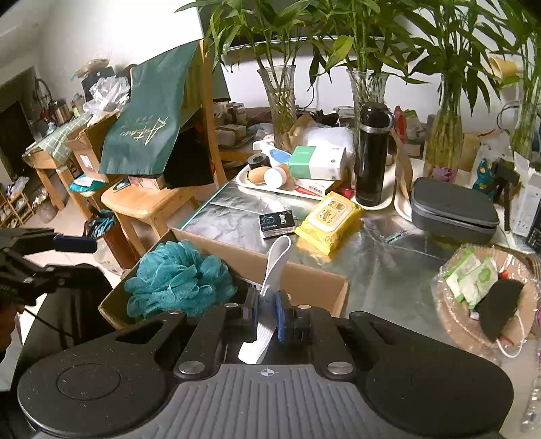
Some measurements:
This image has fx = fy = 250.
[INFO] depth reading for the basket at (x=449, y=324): 32.8 centimeters
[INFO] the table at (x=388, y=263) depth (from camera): 44.6 centimeters
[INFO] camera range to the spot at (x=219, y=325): 8.0 centimeters
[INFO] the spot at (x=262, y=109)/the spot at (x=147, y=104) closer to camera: the spot at (x=147, y=104)
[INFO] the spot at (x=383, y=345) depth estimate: 6.2 centimeters
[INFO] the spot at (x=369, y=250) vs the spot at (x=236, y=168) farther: the spot at (x=236, y=168)
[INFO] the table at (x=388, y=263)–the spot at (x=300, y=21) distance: 54.3 centimeters
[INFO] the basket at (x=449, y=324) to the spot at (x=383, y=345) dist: 40.1 centimeters
